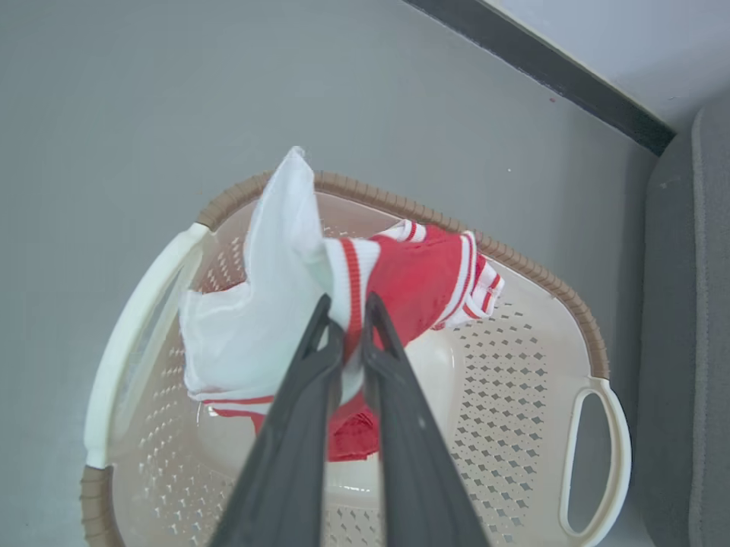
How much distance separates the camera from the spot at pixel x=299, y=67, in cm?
I'd estimate 38.7 centimeters.
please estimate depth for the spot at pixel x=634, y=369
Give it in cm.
Looks like 47.7 centimeters.
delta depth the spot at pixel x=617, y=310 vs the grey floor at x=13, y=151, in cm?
That's about 21.5 centimeters.
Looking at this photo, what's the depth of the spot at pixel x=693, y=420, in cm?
Roughly 34.5 centimeters from the viewpoint.
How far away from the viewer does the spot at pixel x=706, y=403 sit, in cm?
33.9 centimeters.
